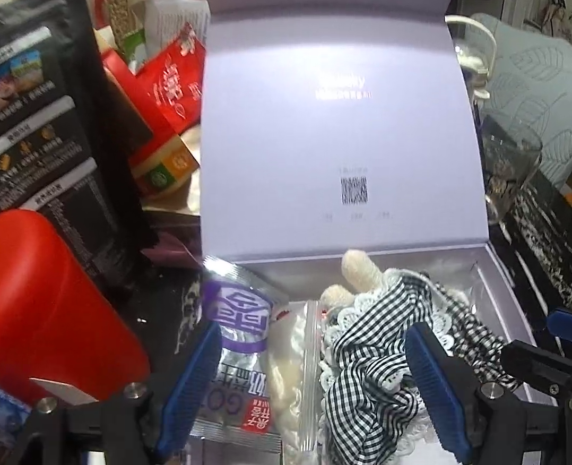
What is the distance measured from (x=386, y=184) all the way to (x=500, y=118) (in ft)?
0.697

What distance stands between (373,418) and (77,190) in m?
0.236

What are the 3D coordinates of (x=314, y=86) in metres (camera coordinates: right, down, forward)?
(0.021, -0.114, 0.235)

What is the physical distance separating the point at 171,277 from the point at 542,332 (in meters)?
0.356

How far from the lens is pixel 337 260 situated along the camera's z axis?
230mm

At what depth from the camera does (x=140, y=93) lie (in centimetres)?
20.2

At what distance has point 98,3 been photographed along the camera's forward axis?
469 millimetres

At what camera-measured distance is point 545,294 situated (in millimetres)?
248

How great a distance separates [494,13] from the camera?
128.3cm

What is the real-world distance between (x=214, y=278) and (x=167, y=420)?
14.2 centimetres

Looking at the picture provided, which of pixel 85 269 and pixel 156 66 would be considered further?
pixel 156 66

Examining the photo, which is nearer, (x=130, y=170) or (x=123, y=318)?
(x=130, y=170)

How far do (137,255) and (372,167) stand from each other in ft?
0.701

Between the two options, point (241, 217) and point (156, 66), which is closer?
point (241, 217)

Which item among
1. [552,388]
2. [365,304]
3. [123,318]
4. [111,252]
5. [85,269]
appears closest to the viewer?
[552,388]

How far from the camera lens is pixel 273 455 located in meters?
0.179

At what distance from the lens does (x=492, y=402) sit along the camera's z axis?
0.064m

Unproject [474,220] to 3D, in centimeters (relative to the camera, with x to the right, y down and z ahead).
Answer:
(14.8, -1.0, 22.6)

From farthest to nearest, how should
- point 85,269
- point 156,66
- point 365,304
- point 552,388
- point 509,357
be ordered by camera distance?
point 156,66, point 85,269, point 365,304, point 509,357, point 552,388

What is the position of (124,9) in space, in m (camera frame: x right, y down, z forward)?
(-0.240, -0.319, 0.345)

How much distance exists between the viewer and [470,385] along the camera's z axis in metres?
0.073

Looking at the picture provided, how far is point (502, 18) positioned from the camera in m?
1.208

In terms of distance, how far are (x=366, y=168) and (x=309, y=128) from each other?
0.052 meters
